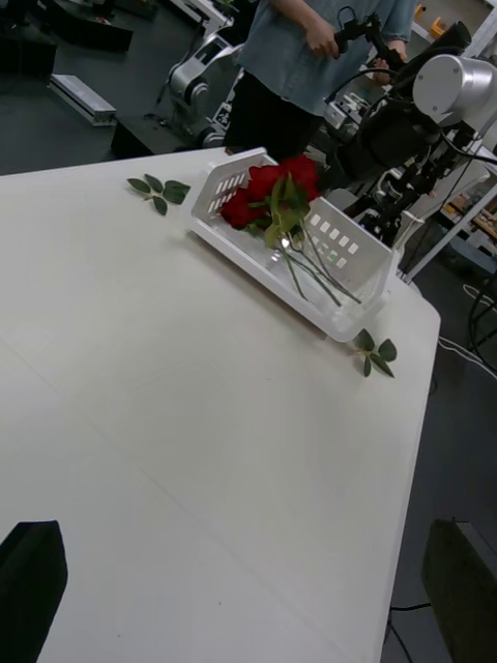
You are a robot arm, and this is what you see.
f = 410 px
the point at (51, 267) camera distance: 50.9 cm
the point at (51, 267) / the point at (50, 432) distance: 22.8 cm
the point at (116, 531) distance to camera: 34.8 cm
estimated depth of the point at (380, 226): 130.7 cm
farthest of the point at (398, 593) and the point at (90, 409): The point at (398, 593)
